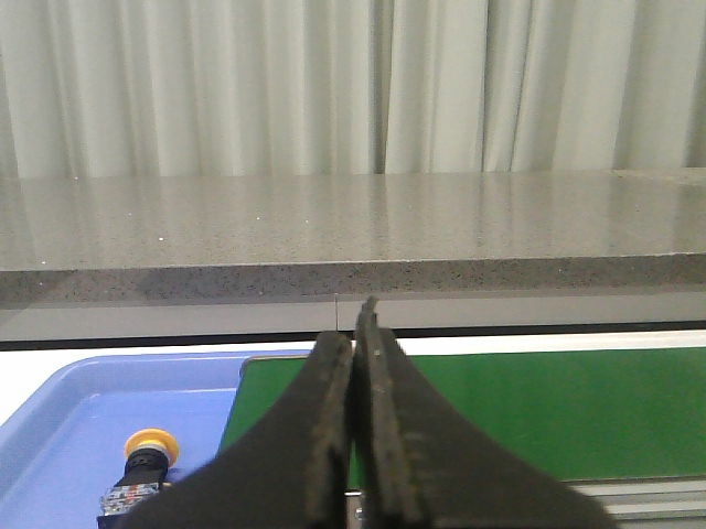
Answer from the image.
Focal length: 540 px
the green conveyor belt at (552, 413) to the blue tray at (66, 431) dist: 39.4 centimeters
3D dist the button at (145, 473) to pixel (193, 273): 25.8 centimeters
which farther the green conveyor belt at (552, 413) or the blue tray at (66, 431): The blue tray
the button at (145, 473) depth (from camera): 37.0 centimeters
depth at pixel (223, 398): 51.0 centimeters
farther of pixel (193, 273) and pixel (2, 106): Pixel (2, 106)
true distance pixel (481, 36) to pixel (236, 106): 53.1 centimeters
